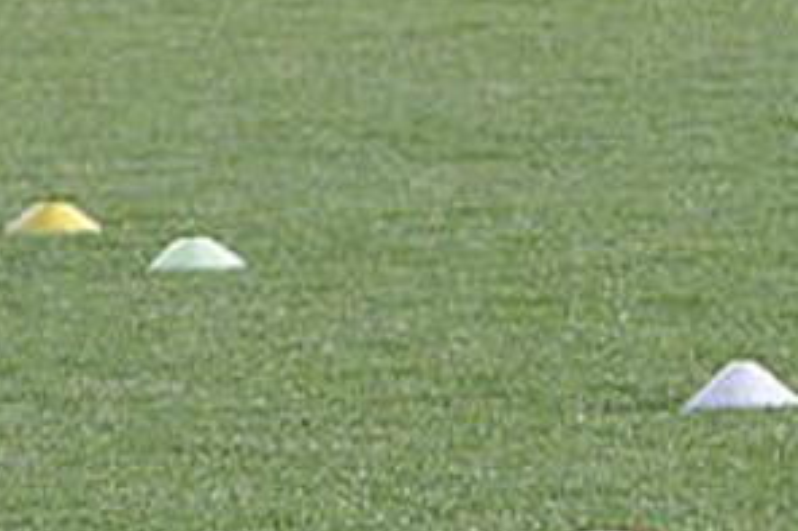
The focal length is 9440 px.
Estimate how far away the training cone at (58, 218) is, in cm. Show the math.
Edge pixels: (4, 226), (101, 226)
Actual size ≈ 24.1 cm
Size in the image = 101 − 4 = 97 px
Depth = focal length × actual size / size in the image = 9440 × 24.1 / 97 = 2345.4 cm
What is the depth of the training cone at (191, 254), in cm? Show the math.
Edge pixels: (150, 262), (246, 262)
Actual size ≈ 22.6 cm
Size in the image = 246 − 150 = 96 px
Depth = focal length × actual size / size in the image = 9440 × 22.6 / 96 = 2222.3 cm
